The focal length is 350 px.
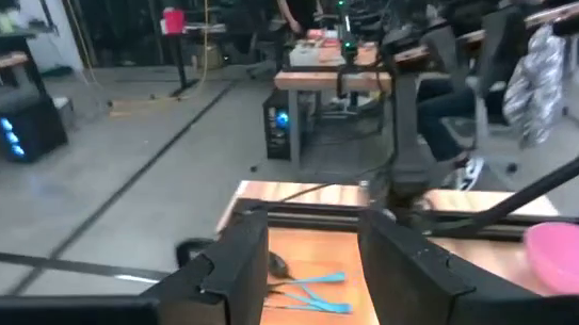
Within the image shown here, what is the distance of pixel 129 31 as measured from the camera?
5.04 m

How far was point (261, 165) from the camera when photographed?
9.313 feet

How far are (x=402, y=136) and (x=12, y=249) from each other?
248.1cm

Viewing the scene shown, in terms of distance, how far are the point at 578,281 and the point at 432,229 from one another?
0.819 ft

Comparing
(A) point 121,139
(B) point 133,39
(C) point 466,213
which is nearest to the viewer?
(C) point 466,213

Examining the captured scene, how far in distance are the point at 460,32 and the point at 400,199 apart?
0.42 metres

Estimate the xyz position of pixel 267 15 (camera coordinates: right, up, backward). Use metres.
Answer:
(-0.291, 1.905, -4.476)

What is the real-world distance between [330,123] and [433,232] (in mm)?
2636

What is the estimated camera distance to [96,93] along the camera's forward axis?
491.0 cm

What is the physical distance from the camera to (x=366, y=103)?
11.096 ft

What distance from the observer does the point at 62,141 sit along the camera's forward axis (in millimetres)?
3415

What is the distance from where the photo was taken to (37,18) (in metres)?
3.94

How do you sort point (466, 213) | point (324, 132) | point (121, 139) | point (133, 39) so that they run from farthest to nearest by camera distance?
1. point (133, 39)
2. point (121, 139)
3. point (324, 132)
4. point (466, 213)

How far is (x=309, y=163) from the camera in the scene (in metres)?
2.64

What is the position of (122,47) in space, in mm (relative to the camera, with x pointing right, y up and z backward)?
(-2509, 1724, -5138)

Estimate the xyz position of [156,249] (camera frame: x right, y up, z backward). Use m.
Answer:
(-0.789, -0.518, -2.028)

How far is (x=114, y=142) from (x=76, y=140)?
470mm

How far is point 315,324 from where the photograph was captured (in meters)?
0.57

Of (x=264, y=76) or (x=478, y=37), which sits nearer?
(x=478, y=37)

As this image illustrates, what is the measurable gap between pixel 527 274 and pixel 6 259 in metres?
2.57

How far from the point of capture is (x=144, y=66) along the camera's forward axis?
5.29 meters

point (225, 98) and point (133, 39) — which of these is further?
point (133, 39)

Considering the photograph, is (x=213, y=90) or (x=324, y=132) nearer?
(x=324, y=132)
